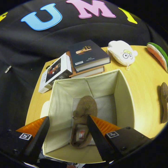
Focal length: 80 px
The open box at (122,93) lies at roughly 185 millimetres from the camera.
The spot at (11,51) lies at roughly 445 millimetres from the camera.
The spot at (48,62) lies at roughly 699 millimetres from the camera.
